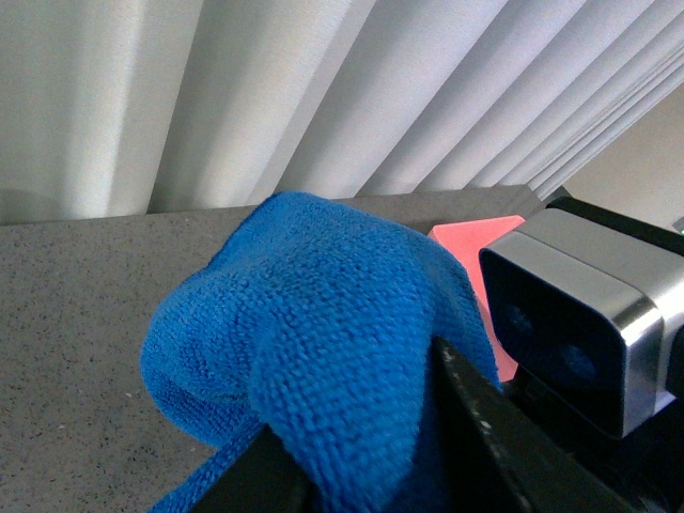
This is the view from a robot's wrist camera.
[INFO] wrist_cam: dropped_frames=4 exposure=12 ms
Need depth of point <312, 357> from the camera. Tell me briefly.
Along the camera's viewing axis, point <312, 357> is 7.1 cm out.
Tell me the distance from the viewpoint to the curtain at <322, 96>. Answer in a sentence.
The distance between the camera and the curtain at <322, 96> comes out to 47.2 cm.
How far is the curtain at <322, 96> located from point <421, 314>? Answer in a sentence.
The straight-line distance between the curtain at <322, 96> and point <421, 314> is 43.5 cm.
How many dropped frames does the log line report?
The log line reports 4 dropped frames.
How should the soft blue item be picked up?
Pinch a fold of the fabric gently and lift it slowly so it doesn't snag.
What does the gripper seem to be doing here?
Handling a blue cloth
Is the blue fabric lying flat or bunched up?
Bunched up
